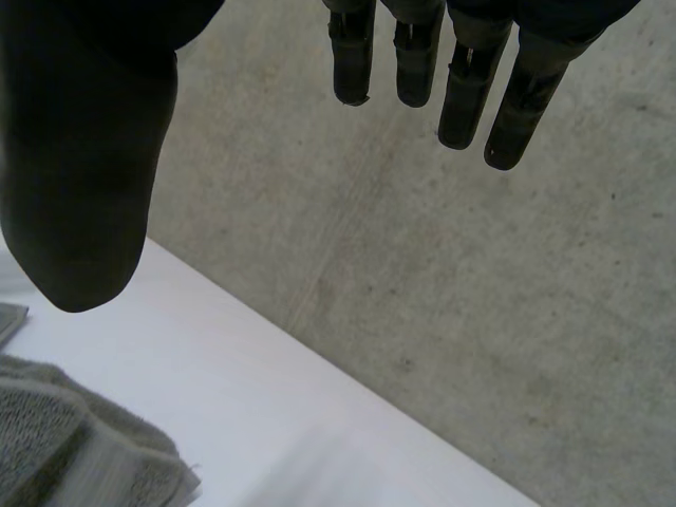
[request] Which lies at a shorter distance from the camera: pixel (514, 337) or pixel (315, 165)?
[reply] Pixel (514, 337)
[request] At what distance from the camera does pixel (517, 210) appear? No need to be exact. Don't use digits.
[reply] Sixty-two centimetres
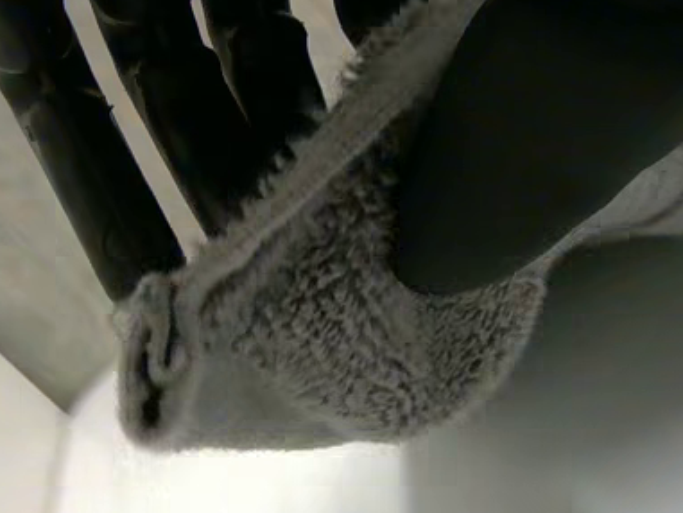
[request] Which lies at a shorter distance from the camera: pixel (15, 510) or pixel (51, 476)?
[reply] Pixel (15, 510)
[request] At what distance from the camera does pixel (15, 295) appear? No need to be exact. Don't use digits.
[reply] Sixty-seven centimetres
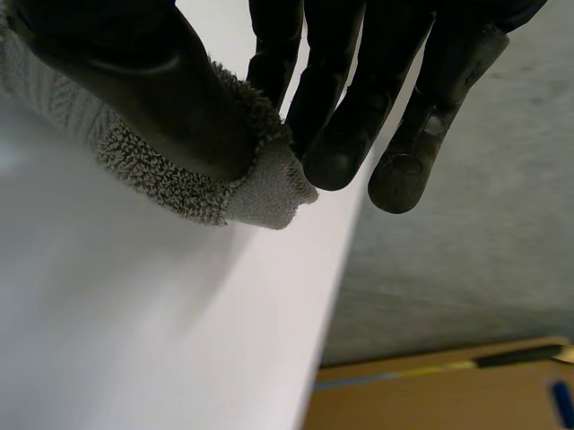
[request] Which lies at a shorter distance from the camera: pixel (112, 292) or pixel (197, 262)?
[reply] Pixel (112, 292)
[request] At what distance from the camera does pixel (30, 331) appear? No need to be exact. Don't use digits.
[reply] Fifteen centimetres
